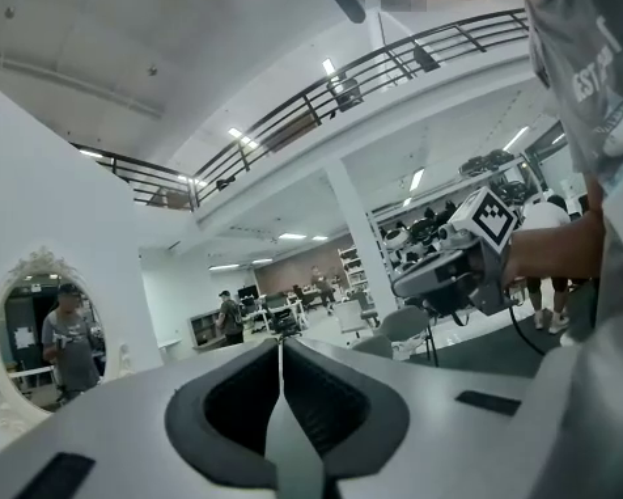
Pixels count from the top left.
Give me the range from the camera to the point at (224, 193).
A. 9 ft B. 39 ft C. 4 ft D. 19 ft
A
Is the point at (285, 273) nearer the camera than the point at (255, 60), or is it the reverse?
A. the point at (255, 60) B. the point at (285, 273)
A
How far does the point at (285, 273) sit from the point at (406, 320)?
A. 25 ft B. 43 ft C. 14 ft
C
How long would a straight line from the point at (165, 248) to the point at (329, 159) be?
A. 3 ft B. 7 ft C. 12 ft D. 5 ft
C
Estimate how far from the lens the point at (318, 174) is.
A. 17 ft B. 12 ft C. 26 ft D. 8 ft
D
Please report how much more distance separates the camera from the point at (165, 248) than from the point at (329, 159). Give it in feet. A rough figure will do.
4 ft
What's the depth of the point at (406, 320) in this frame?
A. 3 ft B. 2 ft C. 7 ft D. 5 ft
D
